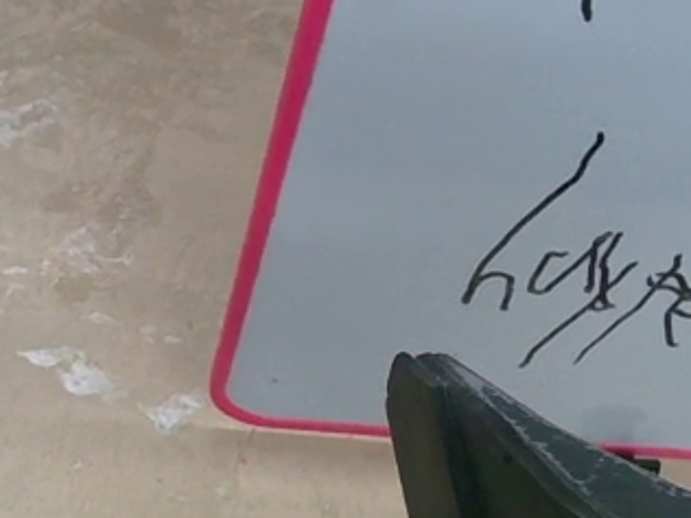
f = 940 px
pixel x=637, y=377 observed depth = 33.2 cm
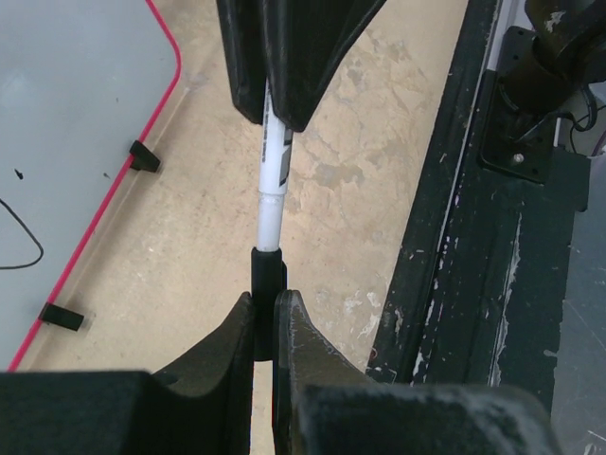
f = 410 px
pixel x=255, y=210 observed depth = 36.7 cm
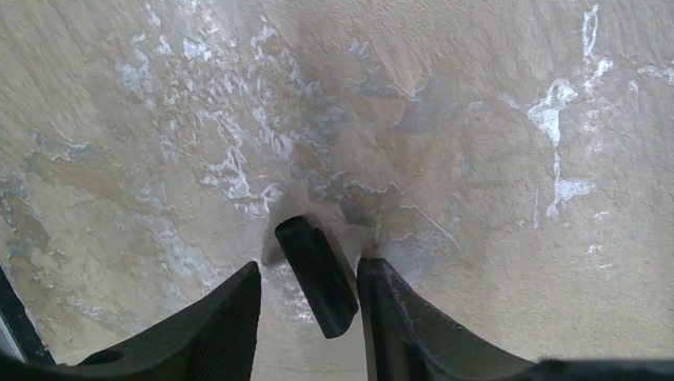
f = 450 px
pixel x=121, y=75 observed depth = 13.8 cm
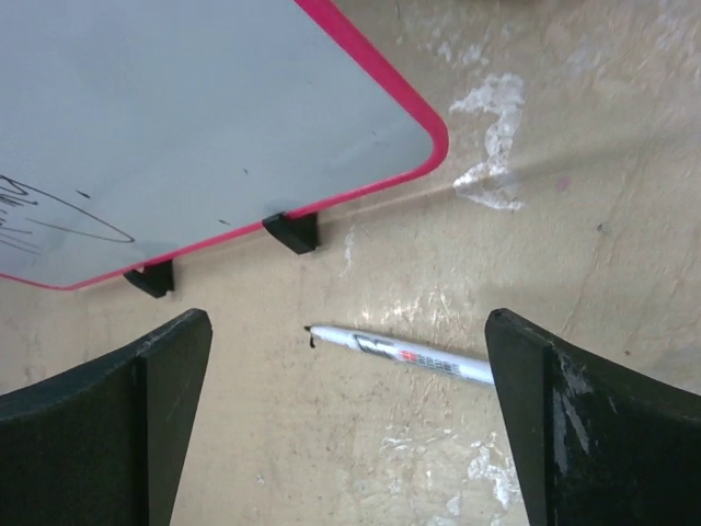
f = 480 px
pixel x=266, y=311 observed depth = 29.4 cm
